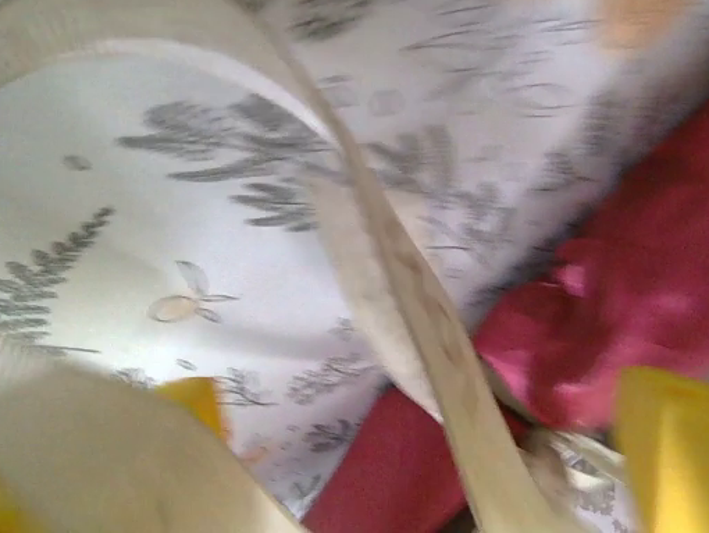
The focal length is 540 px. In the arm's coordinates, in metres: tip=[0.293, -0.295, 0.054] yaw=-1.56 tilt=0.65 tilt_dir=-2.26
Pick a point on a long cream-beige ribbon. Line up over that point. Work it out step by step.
Long cream-beige ribbon: at (85, 11)
Spot straight below the gripper: (324, 249)
Offset right in the image ≈ -0.022 m
Offset up in the image ≈ 0.061 m
Image right, in the arm's axes = (cos(yaw), sin(yaw)) = (cos(-1.56), sin(-1.56)) = (0.011, -1.000)
Image up, in the arm's axes = (-sin(yaw), cos(yaw)) = (1.000, 0.011)
Move = offset right × image right + offset up × image up = -0.022 × (0.011, -1.000) + 0.061 × (1.000, 0.011) = (0.061, 0.023) m
Target = tip + move = (0.293, -0.295) + (0.061, 0.023) = (0.354, -0.272) m
Length of the move = √(0.061² + 0.023²) = 0.065 m
Lined up before the move (within 0.02 m)? 0.065 ≥ 0.02, so no
